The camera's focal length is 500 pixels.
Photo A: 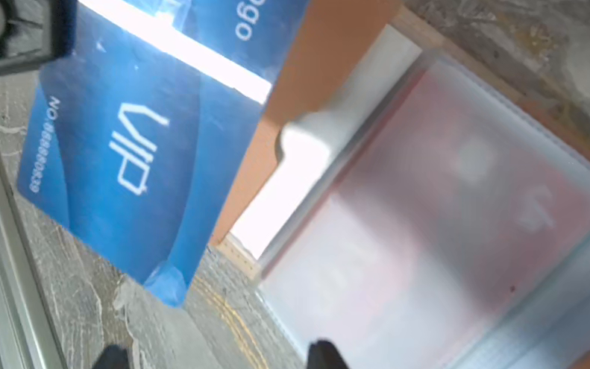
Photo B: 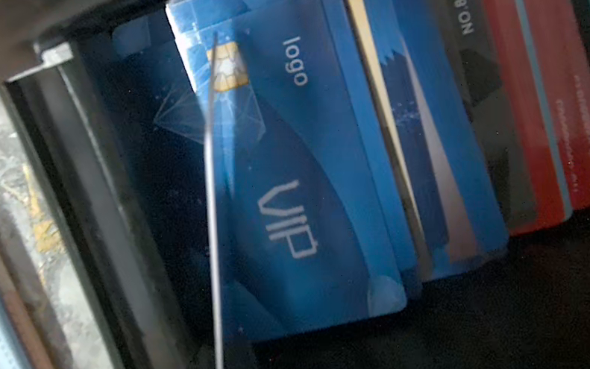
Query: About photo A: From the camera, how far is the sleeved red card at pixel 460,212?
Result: About 150 mm from the camera.
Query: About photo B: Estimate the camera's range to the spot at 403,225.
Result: The depth is 144 mm.
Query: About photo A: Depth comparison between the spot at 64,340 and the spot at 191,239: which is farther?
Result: The spot at 64,340 lies farther out.
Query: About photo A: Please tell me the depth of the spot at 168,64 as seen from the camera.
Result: It's 102 mm away.
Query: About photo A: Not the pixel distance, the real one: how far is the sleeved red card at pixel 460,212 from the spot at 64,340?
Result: Straight line: 209 mm.
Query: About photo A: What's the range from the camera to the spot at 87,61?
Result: That's 106 mm.
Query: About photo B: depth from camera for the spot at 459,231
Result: Depth: 154 mm.
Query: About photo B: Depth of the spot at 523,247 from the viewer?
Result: I'd say 165 mm.
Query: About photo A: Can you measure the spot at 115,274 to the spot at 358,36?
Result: About 157 mm apart.
